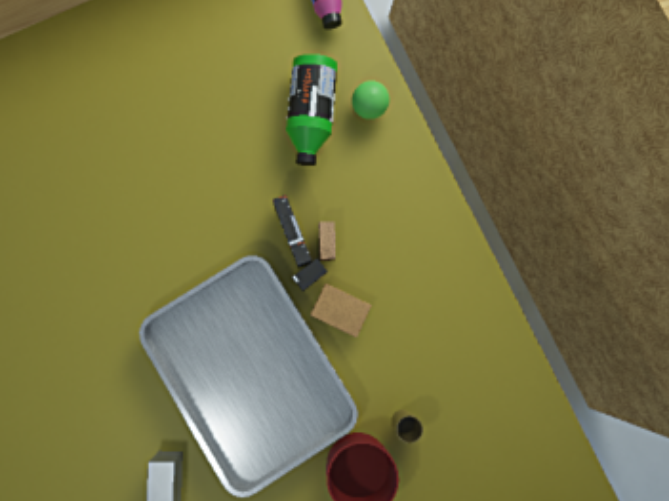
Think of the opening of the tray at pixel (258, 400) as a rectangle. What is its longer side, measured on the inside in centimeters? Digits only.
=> 27.1
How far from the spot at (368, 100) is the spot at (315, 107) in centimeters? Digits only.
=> 8.1
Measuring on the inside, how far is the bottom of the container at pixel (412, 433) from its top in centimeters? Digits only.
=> 5.1
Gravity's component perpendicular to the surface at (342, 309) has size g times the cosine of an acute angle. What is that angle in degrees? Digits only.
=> 0
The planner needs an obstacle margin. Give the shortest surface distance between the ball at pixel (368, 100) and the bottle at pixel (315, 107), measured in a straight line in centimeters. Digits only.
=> 2.6
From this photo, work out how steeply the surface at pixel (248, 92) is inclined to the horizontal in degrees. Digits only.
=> 0
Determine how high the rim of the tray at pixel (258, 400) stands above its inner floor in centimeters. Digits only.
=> 3.4
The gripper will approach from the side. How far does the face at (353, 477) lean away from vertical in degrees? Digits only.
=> 90
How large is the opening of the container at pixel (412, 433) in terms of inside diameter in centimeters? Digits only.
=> 3.4
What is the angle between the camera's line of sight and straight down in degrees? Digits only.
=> 5
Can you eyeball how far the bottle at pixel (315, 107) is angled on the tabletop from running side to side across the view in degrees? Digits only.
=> 85
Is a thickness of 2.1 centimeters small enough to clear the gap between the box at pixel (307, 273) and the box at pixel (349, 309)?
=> no
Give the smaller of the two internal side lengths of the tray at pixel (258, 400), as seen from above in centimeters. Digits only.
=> 19.7
